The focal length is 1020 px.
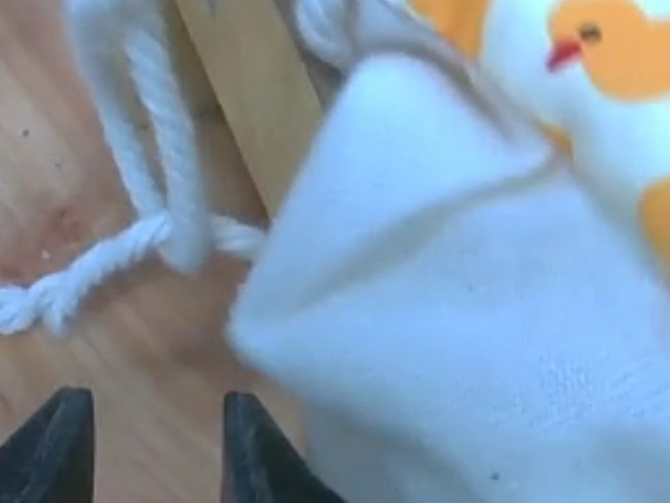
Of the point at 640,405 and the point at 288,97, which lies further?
the point at 288,97

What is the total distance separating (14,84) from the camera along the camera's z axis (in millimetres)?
267

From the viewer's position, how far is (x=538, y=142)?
0.12 metres

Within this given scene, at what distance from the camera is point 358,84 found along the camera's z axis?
0.12 m

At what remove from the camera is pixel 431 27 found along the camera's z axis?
4.78 inches

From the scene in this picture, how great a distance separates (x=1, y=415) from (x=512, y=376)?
144 millimetres

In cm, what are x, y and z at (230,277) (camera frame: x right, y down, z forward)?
(-2.6, 0.6, 24.5)

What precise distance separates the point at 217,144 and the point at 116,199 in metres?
0.03

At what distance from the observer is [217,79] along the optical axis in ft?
0.67

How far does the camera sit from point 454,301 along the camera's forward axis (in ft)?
0.39

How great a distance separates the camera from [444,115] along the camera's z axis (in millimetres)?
118

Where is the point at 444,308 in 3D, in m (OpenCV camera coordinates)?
(0.012, 0.007, 0.118)

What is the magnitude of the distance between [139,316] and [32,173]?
5.0cm

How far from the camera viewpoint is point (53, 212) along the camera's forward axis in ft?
0.81

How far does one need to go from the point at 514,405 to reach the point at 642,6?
0.04 meters

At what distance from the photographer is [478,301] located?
11.6 centimetres

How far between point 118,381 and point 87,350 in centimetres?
1.1

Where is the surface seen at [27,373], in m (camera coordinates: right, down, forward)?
(-0.071, 0.028, 0.225)

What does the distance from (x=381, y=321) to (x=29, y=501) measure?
0.150 ft
